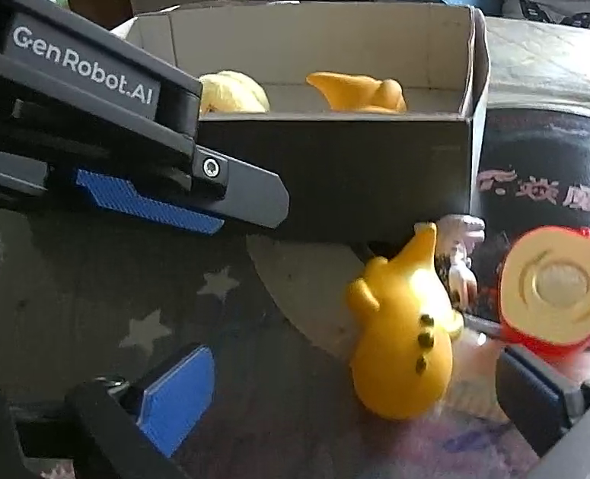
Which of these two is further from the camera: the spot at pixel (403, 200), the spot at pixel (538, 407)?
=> The spot at pixel (403, 200).
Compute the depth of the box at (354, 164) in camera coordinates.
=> About 24.8 cm.
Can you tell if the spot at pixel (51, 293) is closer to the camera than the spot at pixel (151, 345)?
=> No.
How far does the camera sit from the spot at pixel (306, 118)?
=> About 24.0 cm.
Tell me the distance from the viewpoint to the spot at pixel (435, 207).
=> About 25.0 cm.
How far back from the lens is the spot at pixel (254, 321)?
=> About 24.5 cm.
